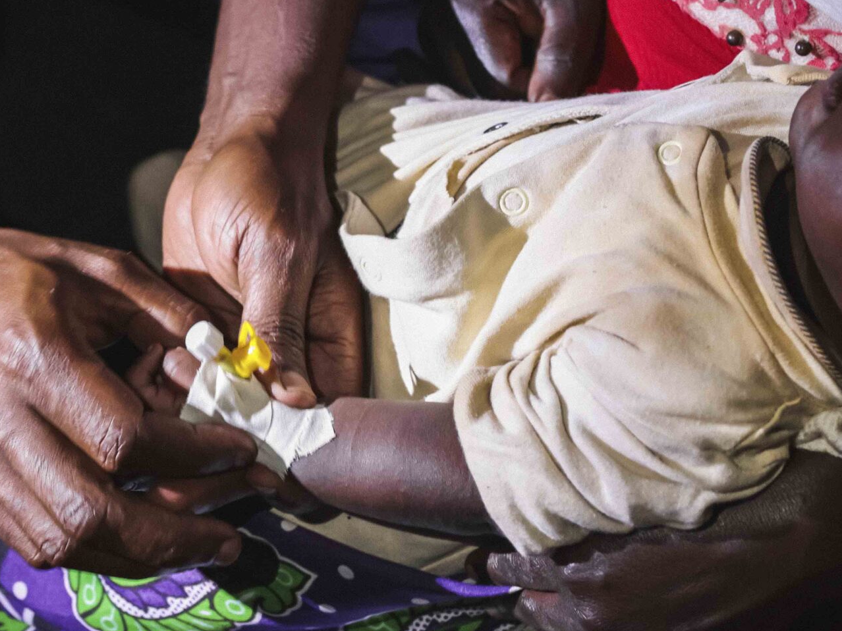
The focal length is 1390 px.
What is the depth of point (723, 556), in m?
0.488
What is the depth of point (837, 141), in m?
0.474
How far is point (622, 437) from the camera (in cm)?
47.5
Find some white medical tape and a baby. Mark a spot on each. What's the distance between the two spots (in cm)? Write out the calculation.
White medical tape: at (251, 406), depth ≈ 51.5 cm
Baby: at (698, 361), depth ≈ 47.6 cm
Difference across the image ≈ 16.2 cm
Depth difference = 51.5 - 47.6 = 3.9 cm
Distance = √(difference across the image² + depth difference²) = √(16.2² + 3.9²) = 16.7 cm
